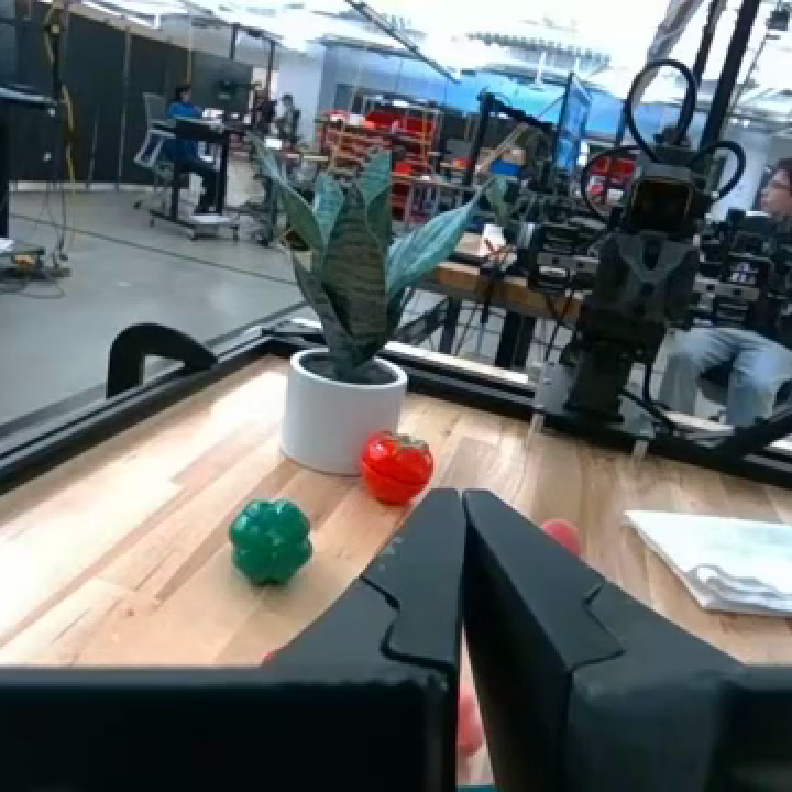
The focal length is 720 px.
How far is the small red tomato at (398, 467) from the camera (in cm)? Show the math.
True span ≈ 5.3 cm
Opposite edges: (359, 467), (432, 467)
Apparent span = 432 - 359 = 73 px
Depth = focal length * true span / apparent span = 720 * 5.3 / 73 = 52.3 cm
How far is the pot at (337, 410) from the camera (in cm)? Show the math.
True span ≈ 8.9 cm
Opposite edges: (286, 405), (396, 423)
Apparent span = sqrt((396 - 286)^2 + (423 - 405)^2) = 111 px
Depth = focal length * true span / apparent span = 720 * 8.9 / 111 = 57.7 cm
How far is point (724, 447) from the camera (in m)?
0.747
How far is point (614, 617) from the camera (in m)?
0.067
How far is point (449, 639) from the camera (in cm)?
6.3
